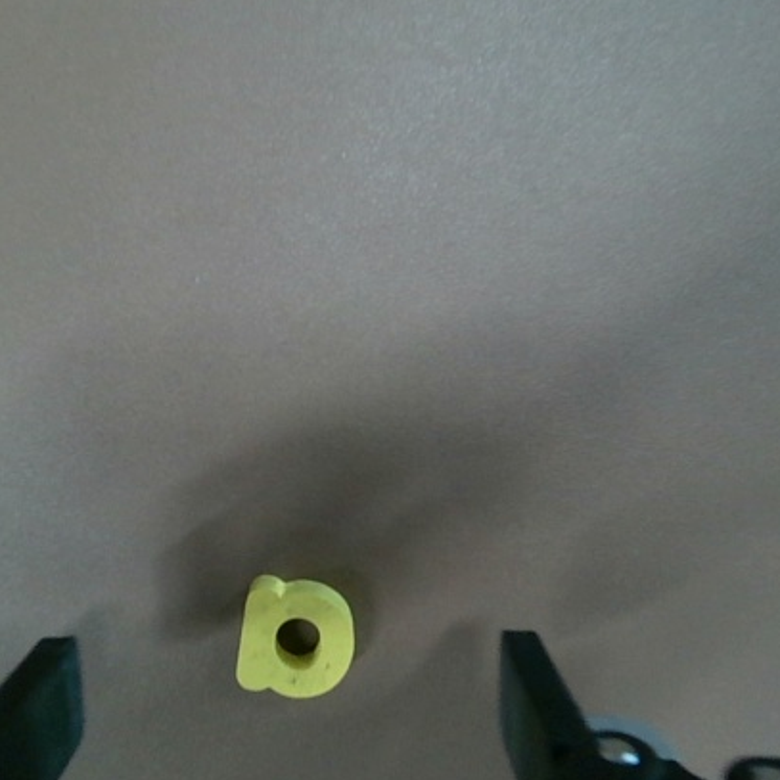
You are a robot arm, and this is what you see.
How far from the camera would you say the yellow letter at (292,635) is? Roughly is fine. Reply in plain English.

Around 17 cm.

